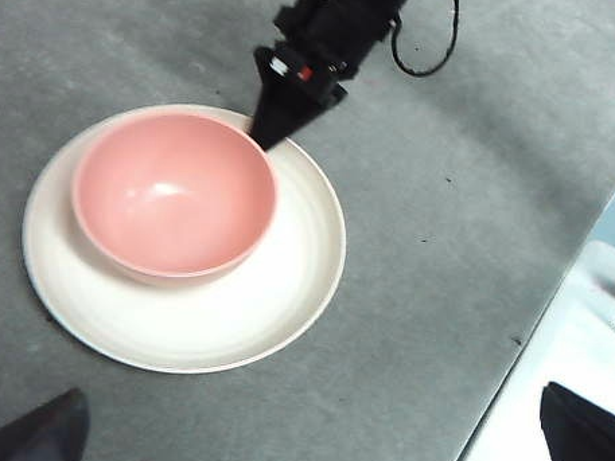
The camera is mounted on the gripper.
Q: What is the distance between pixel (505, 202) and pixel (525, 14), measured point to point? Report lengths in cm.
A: 33.8 centimeters.
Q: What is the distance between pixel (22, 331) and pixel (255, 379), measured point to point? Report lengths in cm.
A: 14.6 centimeters.
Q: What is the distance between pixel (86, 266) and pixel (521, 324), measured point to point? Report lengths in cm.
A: 32.2 centimeters.
